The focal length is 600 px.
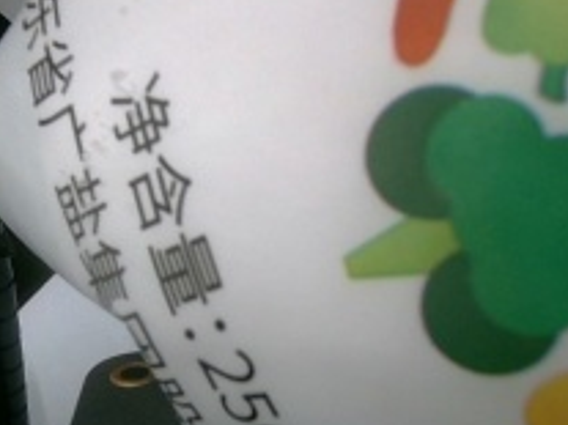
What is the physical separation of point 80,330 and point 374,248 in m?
0.313

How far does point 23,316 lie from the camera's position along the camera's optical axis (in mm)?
394

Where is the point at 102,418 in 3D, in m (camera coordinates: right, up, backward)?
(-0.025, -0.028, -0.080)

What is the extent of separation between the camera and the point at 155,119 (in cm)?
6.3

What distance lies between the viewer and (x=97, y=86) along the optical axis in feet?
0.218

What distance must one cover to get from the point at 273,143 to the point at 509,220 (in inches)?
0.88

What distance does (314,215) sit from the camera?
0.185 feet

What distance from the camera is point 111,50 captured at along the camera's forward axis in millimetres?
65

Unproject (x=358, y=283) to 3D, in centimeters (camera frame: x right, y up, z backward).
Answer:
(0.7, -0.7, -5.6)

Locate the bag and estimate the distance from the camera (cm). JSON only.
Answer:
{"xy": [528, 193], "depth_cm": 4.8}

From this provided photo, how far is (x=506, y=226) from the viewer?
49 mm

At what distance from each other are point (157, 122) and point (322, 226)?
21 millimetres

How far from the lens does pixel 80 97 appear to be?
6.8 cm

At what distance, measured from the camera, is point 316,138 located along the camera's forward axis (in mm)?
55
